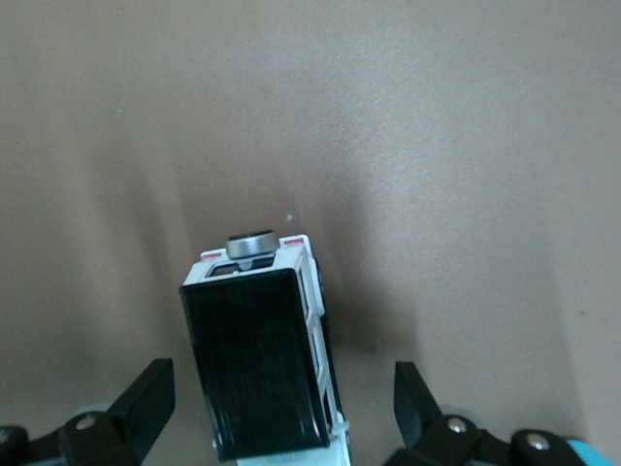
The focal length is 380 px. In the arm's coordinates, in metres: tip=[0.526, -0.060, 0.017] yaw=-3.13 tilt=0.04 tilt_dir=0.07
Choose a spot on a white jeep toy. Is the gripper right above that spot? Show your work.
White jeep toy: pixel (260, 354)
Going straight down, the gripper lands at: (288, 371)
Error right in the picture ≈ -0.006 m
Error up in the picture ≈ 0.023 m
Picture right, in the arm's axes = (cos(yaw), sin(yaw)) = (cos(-3.13), sin(-3.13)) = (-1.000, -0.012)
Picture up, in the arm's axes = (-sin(yaw), cos(yaw)) = (0.012, -1.000)
Move = error right × picture right + error up × picture up = -0.006 × (-1.000, -0.012) + 0.023 × (0.012, -1.000) = (0.006, -0.023) m
Goal = tip + move = (0.526, -0.060) + (0.006, -0.023) = (0.532, -0.083) m
Length of the move = √(0.006² + (-0.023)²) = 0.024 m
Lined up (within 0.02 m)? 0.024 ≥ 0.02, so no
